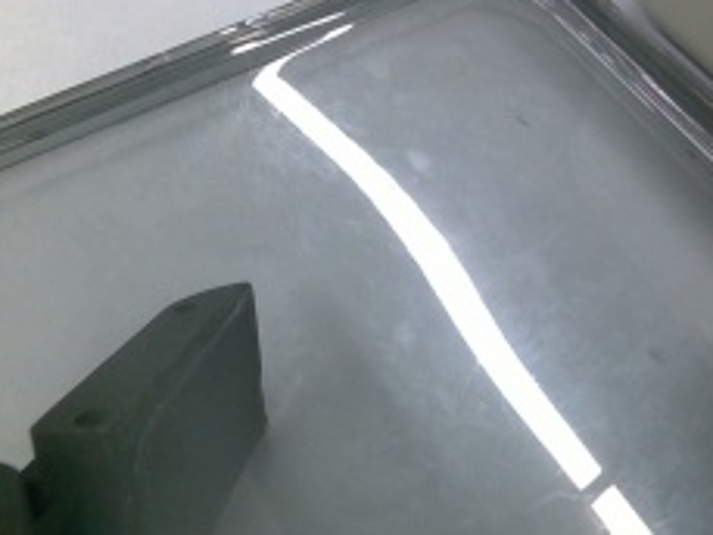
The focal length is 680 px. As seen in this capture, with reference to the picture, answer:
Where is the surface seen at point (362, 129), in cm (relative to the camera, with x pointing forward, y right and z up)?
(13.5, 0.2, 2.7)

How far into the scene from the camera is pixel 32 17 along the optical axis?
0.162 metres

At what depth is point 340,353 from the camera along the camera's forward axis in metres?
0.112

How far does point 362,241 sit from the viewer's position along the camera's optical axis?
0.400ft

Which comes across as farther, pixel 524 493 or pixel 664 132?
pixel 664 132

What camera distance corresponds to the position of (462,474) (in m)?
0.099

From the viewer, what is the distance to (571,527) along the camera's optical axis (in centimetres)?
9.3

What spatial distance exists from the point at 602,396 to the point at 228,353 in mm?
59

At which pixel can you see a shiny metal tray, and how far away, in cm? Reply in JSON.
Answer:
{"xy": [428, 374], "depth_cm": 10.8}

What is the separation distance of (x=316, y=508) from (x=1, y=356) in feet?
0.190

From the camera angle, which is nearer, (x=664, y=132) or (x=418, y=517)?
(x=418, y=517)

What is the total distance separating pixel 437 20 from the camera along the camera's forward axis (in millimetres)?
147

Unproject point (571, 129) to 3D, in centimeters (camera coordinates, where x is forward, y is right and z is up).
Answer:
(12.9, 4.2, 2.7)

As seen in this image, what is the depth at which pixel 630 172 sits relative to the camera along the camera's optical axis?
0.122 meters

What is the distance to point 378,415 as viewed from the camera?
10.6cm

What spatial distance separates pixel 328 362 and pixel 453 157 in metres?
0.047

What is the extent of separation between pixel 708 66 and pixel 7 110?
0.465 feet

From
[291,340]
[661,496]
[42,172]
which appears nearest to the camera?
[661,496]
